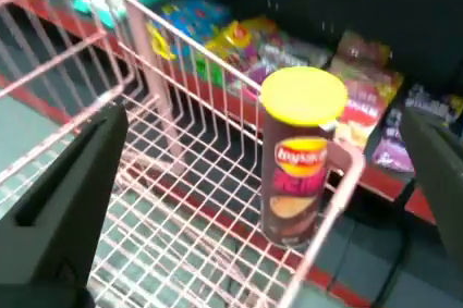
Check whether the yellow lid at [303, 91] measures more than 0.1 m from side to side. Yes or no?
no

What's the depth to the yellow lid at [303, 91] in m?
About 0.295 m.

